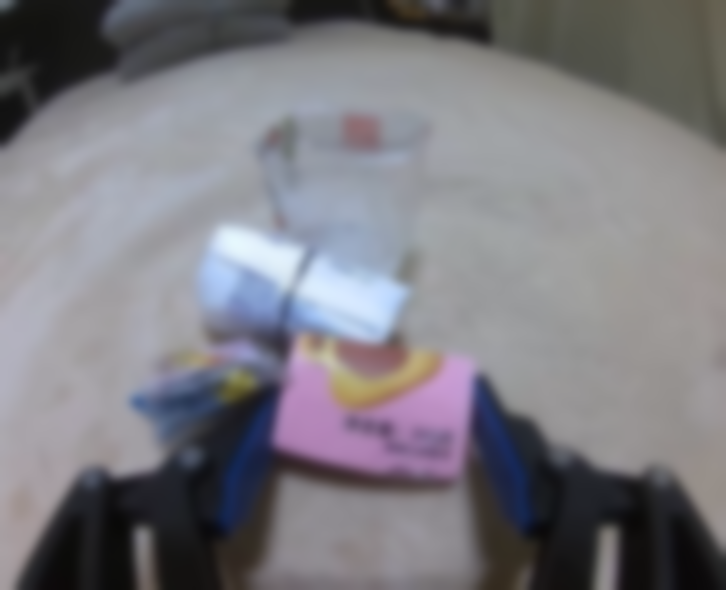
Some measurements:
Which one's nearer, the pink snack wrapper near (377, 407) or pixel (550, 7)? pink snack wrapper near (377, 407)
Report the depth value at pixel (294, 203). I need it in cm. 13.3
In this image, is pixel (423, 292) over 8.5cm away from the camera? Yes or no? yes
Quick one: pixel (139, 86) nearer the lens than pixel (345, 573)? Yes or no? no
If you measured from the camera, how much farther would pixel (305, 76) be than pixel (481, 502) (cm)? 37.4
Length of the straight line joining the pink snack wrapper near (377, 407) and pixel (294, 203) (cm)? 8.0
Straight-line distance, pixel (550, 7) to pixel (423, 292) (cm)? 186.1
